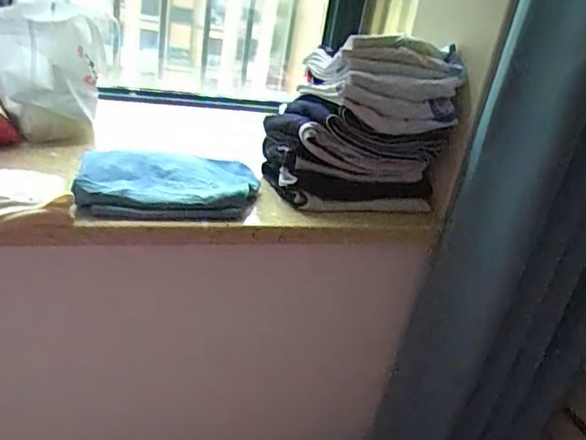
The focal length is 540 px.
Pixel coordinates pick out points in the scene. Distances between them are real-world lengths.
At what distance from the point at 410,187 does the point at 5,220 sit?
0.67m

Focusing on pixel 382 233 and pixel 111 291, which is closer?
pixel 111 291

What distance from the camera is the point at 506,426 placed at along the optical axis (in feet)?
3.80

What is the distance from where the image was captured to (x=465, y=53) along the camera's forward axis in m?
0.90

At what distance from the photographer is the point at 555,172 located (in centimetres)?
93.6

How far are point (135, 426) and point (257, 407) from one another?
0.22 metres

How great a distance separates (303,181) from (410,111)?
0.746ft

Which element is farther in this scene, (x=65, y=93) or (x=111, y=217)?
(x=65, y=93)

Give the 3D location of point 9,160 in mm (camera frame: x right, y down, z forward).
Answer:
(-504, -105, 959)

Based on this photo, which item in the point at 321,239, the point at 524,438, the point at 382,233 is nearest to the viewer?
the point at 321,239

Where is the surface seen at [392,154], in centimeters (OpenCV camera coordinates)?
(18.1, -11.8, 97.7)

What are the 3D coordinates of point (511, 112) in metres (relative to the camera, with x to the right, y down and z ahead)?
(0.357, -0.175, 0.879)

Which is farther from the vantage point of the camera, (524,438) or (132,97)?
(132,97)

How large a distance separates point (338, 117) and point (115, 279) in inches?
17.41

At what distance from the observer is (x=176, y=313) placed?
874 millimetres

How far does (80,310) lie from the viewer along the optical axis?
0.82m

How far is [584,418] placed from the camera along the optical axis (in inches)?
43.29

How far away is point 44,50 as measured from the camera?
3.486 ft

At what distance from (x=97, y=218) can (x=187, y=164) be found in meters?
0.20

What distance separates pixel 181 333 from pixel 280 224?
0.808 feet

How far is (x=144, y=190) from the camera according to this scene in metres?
0.85

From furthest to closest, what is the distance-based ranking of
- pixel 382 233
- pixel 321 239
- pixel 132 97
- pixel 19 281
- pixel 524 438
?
pixel 132 97
pixel 524 438
pixel 382 233
pixel 321 239
pixel 19 281

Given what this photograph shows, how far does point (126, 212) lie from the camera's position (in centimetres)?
82.4
